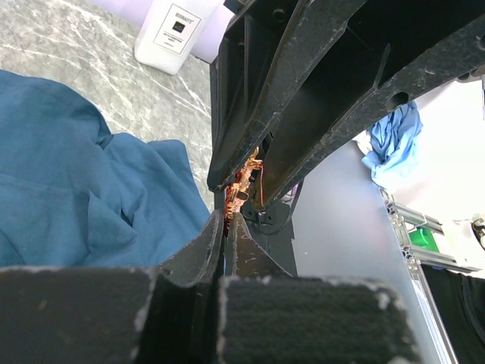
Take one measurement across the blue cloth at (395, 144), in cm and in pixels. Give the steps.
Actual size ≈ 12.0 cm
Edge pixels: (371, 140), (417, 149)
Size in the image = √((417 − 371)² + (149 − 140)²) = 47 px
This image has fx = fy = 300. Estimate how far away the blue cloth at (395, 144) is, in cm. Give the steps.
Distance from the camera = focal length × actual size / size in the image = 300 × 12.0 / 47 = 76.6 cm
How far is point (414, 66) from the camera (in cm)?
10.5
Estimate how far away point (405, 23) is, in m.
0.112
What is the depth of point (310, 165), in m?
0.134
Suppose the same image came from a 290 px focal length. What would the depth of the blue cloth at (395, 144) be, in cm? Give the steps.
Distance from the camera = focal length × actual size / size in the image = 290 × 12.0 / 47 = 74.0 cm
